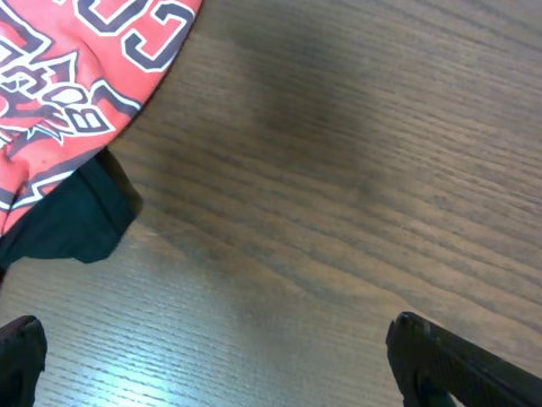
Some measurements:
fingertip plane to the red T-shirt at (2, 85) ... 140 mm.
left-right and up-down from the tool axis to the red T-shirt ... 119 mm left, 43 mm up.
